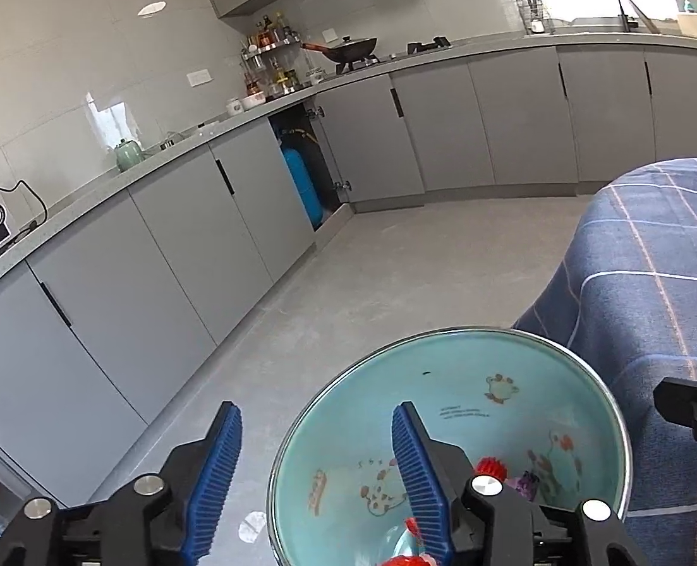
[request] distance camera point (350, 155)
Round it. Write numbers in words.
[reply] Two hundred four centimetres.
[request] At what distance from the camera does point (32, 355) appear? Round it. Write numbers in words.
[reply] Seventy-five centimetres.
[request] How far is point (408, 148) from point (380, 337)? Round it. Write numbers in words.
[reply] One hundred eight centimetres.
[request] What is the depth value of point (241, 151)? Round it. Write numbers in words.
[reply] One hundred forty-five centimetres.
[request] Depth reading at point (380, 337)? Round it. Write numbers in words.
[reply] One hundred twenty-six centimetres.
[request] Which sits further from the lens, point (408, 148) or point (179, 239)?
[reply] Point (408, 148).
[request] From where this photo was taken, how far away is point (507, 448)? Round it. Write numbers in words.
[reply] Thirty-one centimetres.
